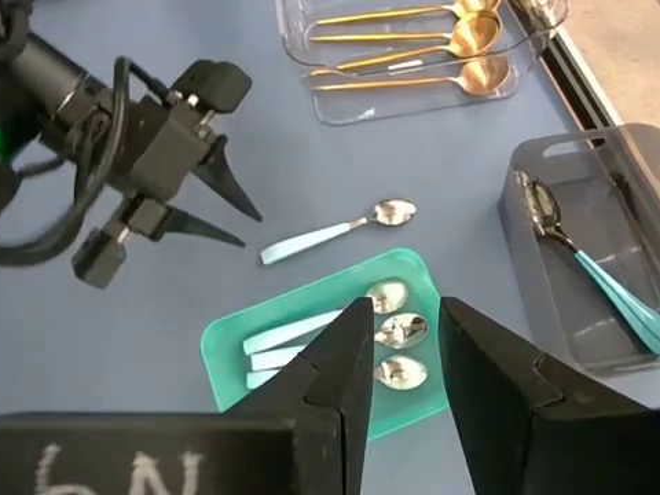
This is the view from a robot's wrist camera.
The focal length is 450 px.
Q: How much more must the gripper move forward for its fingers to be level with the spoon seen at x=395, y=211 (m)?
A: 0.327m
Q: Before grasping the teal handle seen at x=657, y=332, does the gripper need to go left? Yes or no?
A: no
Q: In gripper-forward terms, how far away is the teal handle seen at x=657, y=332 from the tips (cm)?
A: 23.7cm
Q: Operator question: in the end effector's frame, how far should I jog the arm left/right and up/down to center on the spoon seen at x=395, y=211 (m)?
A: right 0.011m; down 0.068m
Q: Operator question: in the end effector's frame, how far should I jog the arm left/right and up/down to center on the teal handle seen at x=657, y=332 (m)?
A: right 0.236m; down 0.150m
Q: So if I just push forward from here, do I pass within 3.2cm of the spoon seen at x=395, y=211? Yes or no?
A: no
